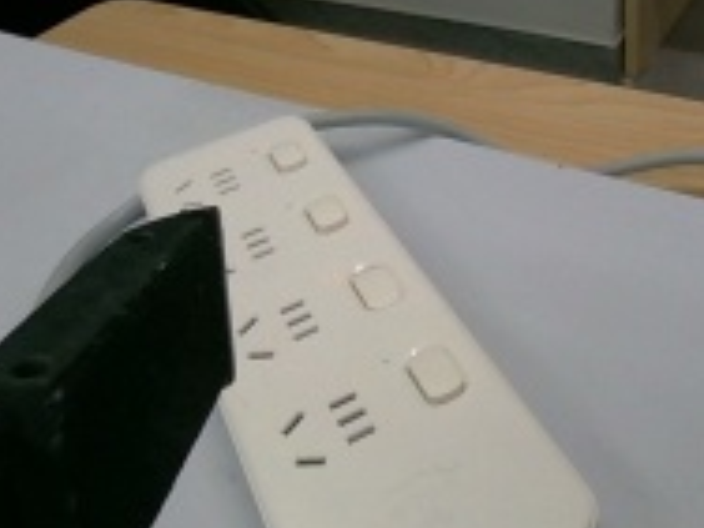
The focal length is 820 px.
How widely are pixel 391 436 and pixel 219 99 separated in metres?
0.25

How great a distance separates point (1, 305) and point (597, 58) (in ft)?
4.42

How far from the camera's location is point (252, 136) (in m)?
0.33

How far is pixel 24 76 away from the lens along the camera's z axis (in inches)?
18.86

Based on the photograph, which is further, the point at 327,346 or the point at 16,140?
the point at 16,140

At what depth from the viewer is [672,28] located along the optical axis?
1.57 meters

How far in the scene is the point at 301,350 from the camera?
0.24 metres

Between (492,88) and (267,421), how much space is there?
25.4cm

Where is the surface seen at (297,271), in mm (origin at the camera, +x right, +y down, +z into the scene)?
(-17, 2, 267)

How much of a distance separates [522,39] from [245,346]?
1.42m

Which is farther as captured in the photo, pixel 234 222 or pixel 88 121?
pixel 88 121

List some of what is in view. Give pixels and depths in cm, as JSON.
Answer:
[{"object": "strip", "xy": [368, 383], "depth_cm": 22.6}]

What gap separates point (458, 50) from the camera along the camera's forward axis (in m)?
1.58

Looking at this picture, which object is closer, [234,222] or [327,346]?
[327,346]

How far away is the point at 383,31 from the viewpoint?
1.67 meters

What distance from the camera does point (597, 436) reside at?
23.2 centimetres

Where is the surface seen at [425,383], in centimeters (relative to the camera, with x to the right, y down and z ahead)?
(2.0, 3.2, 22.0)

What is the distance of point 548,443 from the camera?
0.20 metres
